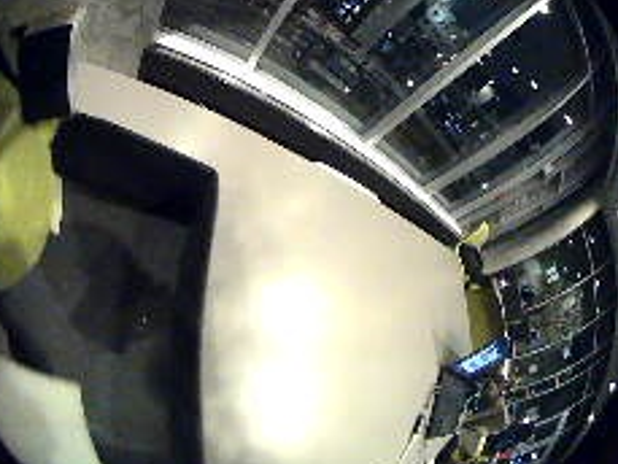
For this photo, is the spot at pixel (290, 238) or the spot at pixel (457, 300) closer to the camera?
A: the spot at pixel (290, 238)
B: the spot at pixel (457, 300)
A
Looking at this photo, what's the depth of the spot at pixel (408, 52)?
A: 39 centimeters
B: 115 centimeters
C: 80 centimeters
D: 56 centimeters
B
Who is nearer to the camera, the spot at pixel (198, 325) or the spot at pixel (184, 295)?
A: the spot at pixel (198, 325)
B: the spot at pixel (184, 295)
A
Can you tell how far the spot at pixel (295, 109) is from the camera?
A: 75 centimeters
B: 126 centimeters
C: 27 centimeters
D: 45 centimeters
B
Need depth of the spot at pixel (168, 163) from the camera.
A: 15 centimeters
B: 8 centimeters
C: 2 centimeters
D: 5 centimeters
A
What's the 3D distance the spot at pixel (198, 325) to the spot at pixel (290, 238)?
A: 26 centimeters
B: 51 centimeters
A
